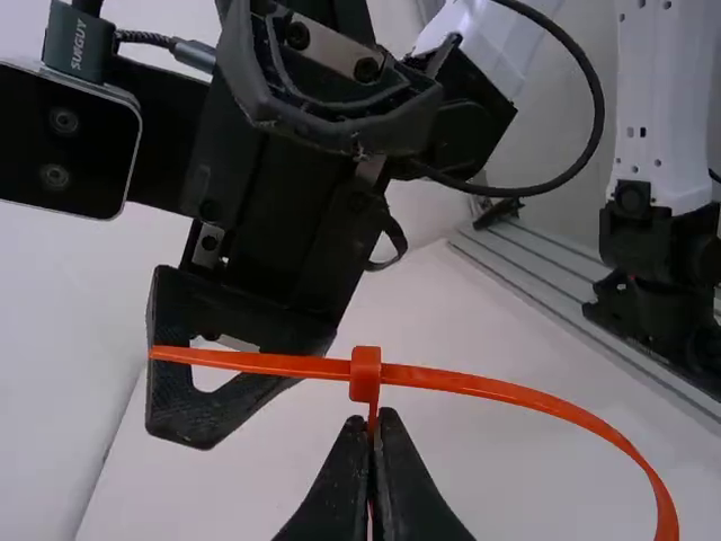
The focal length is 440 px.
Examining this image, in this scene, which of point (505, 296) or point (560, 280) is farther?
point (505, 296)

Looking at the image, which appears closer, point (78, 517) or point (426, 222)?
point (78, 517)

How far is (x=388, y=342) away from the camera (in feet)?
2.25

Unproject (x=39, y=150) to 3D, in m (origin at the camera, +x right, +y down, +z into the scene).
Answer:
(-0.103, -0.039, 0.136)

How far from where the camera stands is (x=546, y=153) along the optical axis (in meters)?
0.94

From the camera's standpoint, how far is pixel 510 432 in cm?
46.0

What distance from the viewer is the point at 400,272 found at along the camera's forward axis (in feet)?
2.91

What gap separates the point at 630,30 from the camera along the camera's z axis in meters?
0.33

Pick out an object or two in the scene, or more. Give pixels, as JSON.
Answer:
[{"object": "strap", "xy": [484, 389]}]

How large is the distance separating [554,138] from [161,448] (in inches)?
36.80

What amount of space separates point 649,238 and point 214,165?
0.36m

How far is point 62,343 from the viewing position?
0.71 m

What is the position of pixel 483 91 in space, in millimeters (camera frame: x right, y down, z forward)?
(63, -101, 242)

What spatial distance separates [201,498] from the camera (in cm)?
52.3

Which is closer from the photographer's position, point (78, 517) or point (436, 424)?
point (436, 424)

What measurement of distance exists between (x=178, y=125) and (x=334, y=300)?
0.08 metres

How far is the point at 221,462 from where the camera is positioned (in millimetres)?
569

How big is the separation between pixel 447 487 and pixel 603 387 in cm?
20.0
